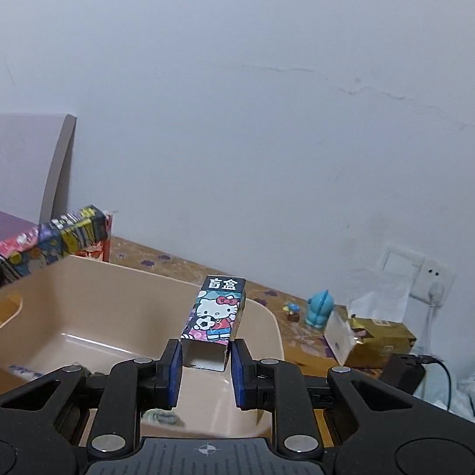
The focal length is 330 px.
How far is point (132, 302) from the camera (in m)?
0.389
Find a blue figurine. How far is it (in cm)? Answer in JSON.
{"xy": [320, 307], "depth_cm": 55.9}
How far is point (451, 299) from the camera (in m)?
0.556
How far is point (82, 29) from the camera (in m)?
0.645
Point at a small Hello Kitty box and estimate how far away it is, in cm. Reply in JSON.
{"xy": [215, 313], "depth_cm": 14.5}
